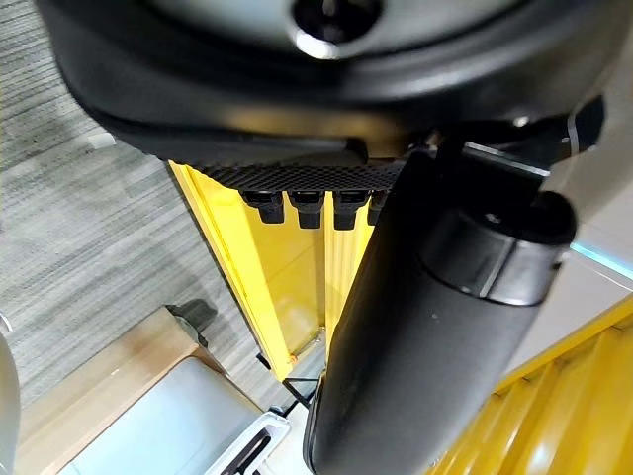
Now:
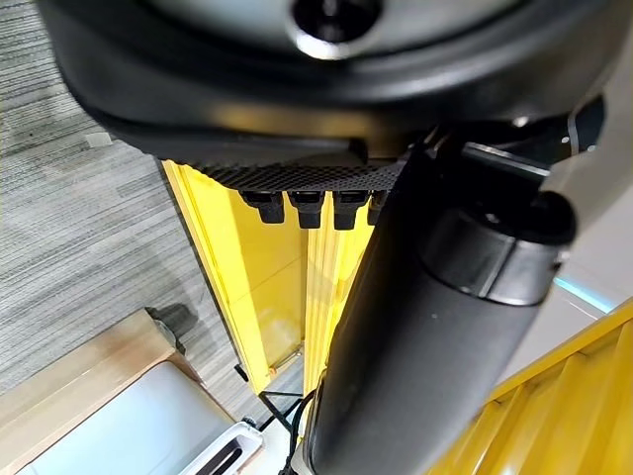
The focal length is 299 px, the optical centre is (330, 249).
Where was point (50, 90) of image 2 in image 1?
[49, 93]
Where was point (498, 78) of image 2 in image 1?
on the gripper
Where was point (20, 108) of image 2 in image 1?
[20, 115]
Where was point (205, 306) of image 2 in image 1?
[223, 299]
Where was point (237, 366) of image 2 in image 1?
[259, 355]
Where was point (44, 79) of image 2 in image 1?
[42, 82]
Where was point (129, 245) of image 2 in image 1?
[143, 246]
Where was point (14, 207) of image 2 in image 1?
[27, 216]
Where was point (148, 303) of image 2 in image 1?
[168, 301]
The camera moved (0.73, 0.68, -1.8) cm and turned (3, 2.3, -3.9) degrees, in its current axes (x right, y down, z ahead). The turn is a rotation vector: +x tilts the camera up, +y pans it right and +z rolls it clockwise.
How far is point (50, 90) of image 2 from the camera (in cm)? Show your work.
Match in image 1: (49, 93)
Lens distortion: small
Corrected for the turn = (49, 93) rotated by (-3, -2.3, 3.9) degrees = (45, 88)
Parallax in x = 45 − 50 = -5 px, too small to triangulate
Depth by eye ≈ 51.7 cm
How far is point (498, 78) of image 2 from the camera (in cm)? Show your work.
Match in image 1: it moves with the camera, so can't triangulate
Depth by eye ≈ 4.2 cm
